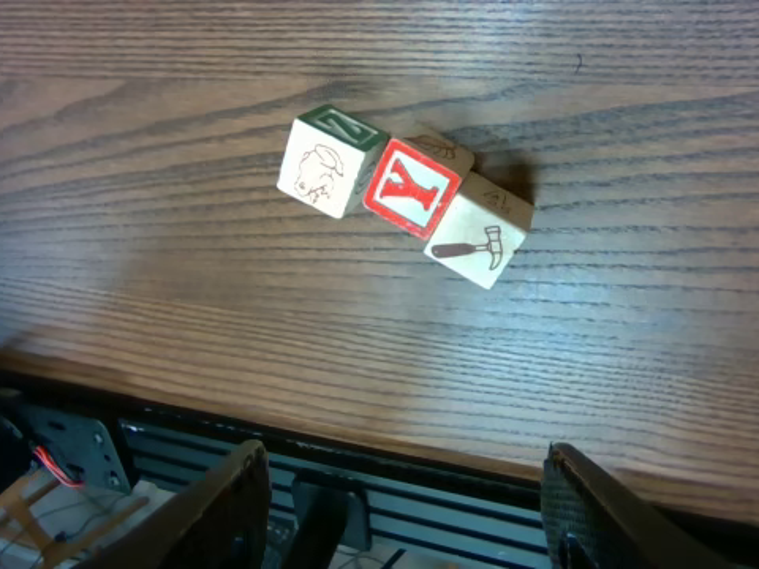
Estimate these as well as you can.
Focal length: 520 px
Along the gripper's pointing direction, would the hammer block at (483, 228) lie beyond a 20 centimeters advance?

no

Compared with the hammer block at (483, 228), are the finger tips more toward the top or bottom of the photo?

bottom

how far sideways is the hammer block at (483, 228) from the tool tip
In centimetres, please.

right 2.9 centimeters

